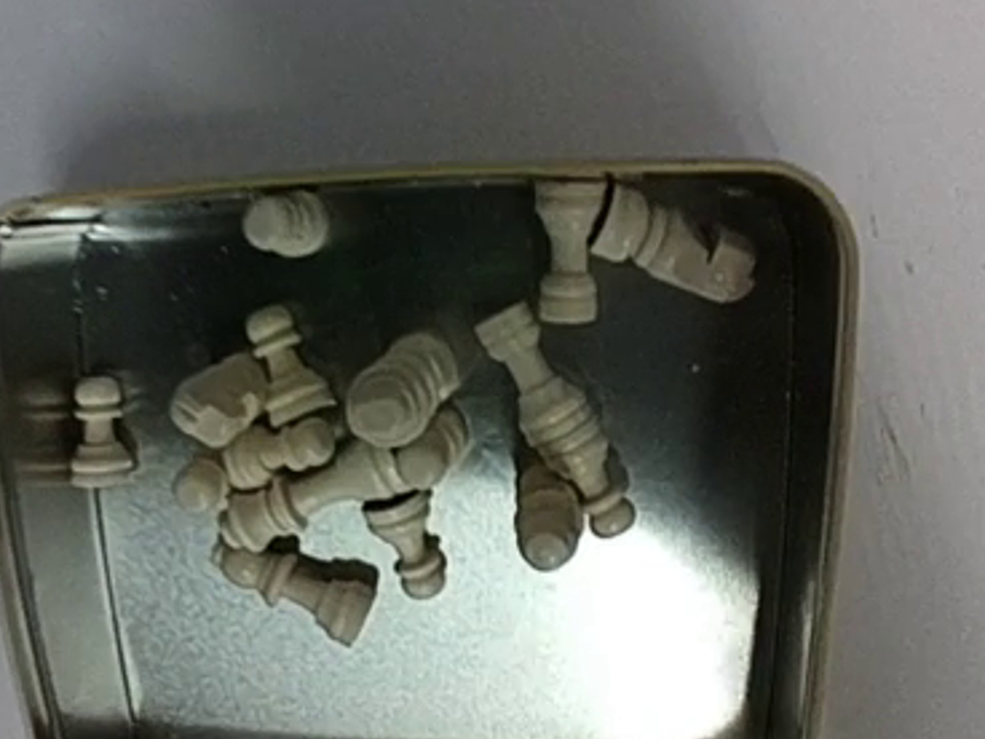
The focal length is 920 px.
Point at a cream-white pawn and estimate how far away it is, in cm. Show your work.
Pixel: (285, 577)
Endpoints: (218, 567), (366, 613)
Size in the image = sqrt((366 - 218)^2 + (613 - 567)^2) = 155 px
Real size ≈ 3.9 cm
Distance from the camera = focal length * real size / size in the image = 920 * 3.9 / 155 = 23.1 cm
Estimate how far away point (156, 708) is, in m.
0.249
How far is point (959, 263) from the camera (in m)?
0.207
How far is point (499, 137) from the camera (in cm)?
21.6
